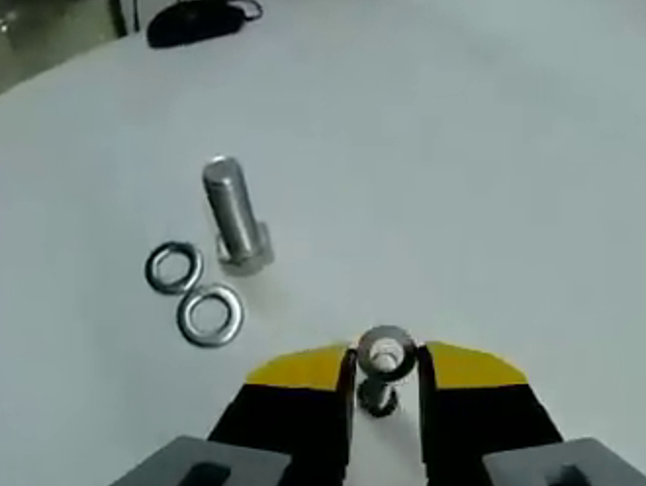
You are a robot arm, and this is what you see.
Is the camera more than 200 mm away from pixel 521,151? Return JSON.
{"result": true}
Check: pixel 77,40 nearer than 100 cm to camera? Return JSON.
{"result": false}
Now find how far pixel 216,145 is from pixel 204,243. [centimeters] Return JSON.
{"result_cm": 8.8}
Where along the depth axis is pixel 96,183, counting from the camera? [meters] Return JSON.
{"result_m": 0.276}
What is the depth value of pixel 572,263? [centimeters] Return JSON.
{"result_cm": 22.1}
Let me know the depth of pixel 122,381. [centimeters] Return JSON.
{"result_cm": 19.2}
